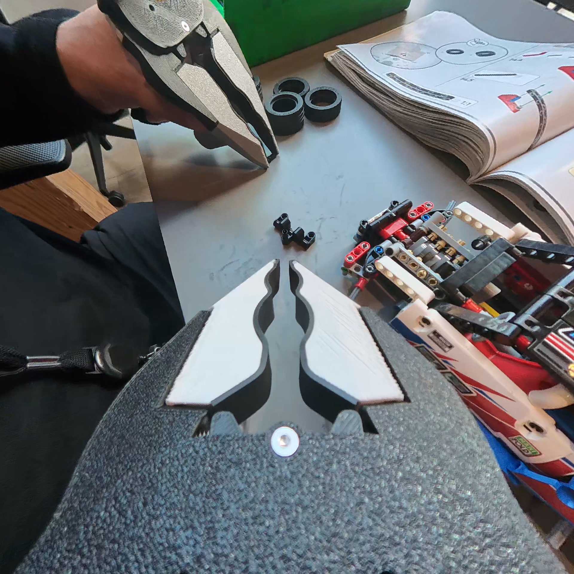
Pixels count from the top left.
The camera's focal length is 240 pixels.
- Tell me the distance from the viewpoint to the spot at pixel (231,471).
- approx. 0.047 metres
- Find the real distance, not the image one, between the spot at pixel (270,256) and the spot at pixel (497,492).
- approx. 0.188 metres
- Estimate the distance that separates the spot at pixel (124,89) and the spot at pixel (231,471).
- approx. 0.279 metres
